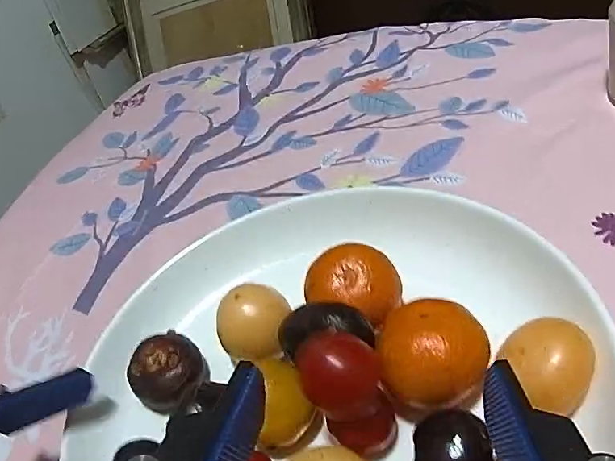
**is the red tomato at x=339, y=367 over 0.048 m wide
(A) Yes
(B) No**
B

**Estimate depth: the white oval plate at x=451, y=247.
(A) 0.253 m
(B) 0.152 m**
A

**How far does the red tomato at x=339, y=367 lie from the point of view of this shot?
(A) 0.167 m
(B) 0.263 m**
A

